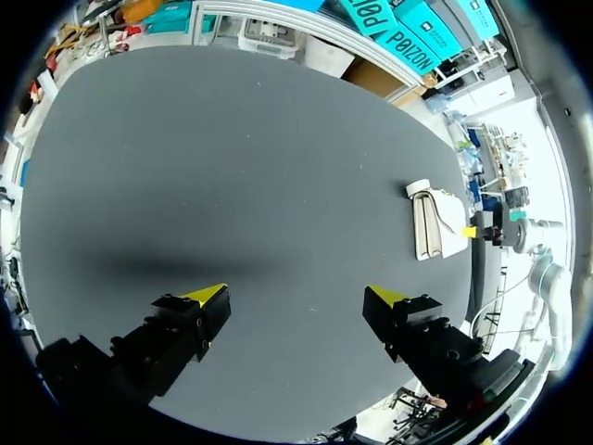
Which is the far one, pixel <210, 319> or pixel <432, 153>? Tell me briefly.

Looks like pixel <432, 153>.

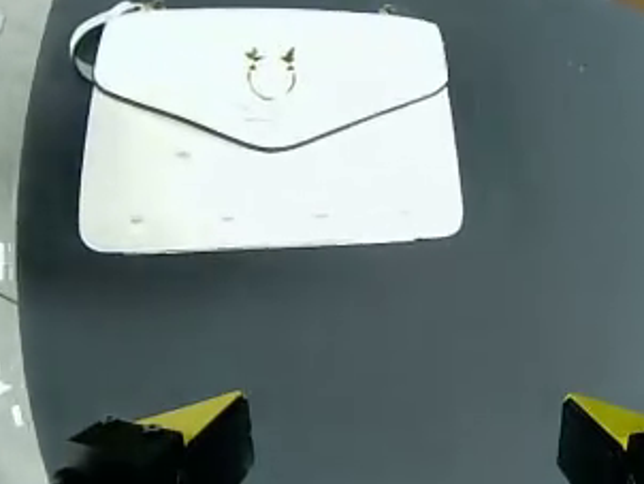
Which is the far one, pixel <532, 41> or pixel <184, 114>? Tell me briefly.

Looks like pixel <532, 41>.

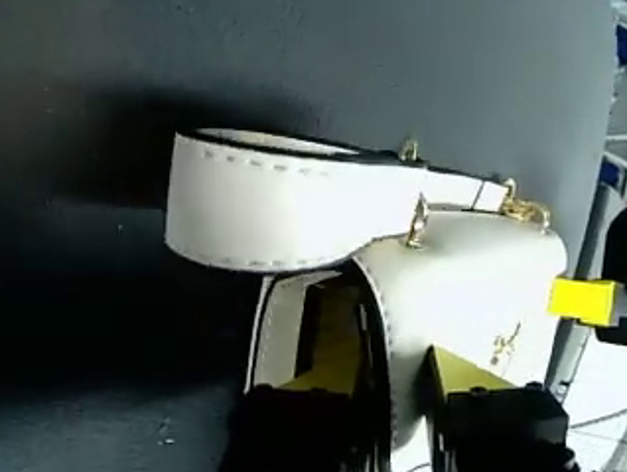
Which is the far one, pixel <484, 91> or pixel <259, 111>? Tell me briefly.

Looks like pixel <484, 91>.

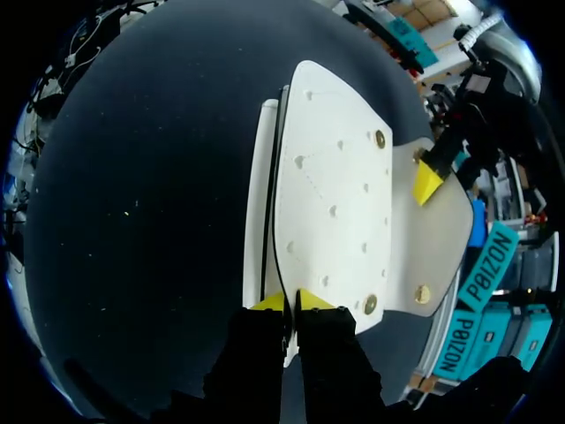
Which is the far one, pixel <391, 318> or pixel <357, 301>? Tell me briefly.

Looks like pixel <391, 318>.

